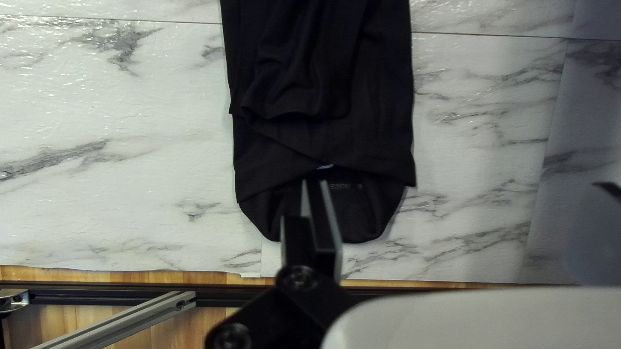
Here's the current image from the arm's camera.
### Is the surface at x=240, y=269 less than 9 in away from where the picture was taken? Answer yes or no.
no

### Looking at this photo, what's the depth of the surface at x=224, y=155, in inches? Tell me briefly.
Estimated at 19.0 in.

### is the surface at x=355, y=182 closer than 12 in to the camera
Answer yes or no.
no

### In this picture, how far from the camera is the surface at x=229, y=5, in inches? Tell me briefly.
Depth: 17.4 in.

